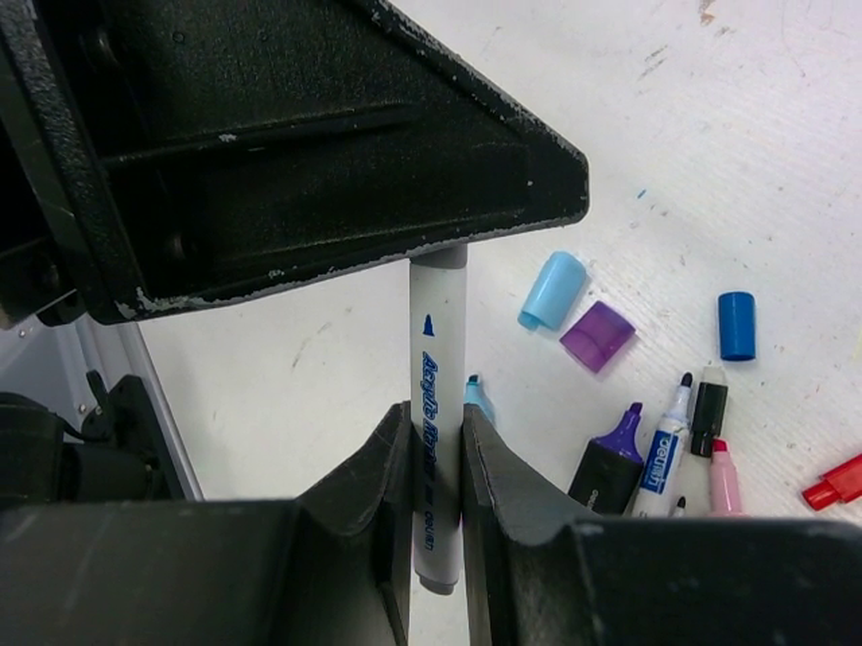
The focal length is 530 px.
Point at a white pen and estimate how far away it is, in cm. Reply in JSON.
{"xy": [437, 337], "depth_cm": 11.1}
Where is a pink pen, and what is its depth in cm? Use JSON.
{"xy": [725, 478], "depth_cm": 22.9}
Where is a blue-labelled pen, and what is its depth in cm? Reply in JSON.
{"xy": [660, 459], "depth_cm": 24.0}
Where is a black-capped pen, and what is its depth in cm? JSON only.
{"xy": [707, 404], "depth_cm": 24.0}
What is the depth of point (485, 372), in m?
0.308
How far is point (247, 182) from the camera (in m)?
0.082
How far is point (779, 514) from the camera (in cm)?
22.6
